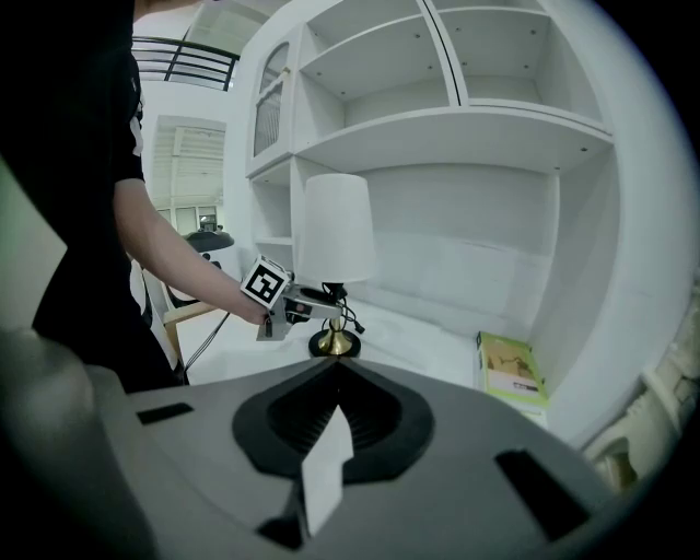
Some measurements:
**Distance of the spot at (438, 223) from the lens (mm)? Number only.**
461

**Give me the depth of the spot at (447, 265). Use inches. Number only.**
18

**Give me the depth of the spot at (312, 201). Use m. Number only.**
0.26

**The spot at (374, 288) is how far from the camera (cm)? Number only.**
61

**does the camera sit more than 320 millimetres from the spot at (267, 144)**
Yes

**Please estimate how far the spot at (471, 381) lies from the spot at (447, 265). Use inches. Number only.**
13

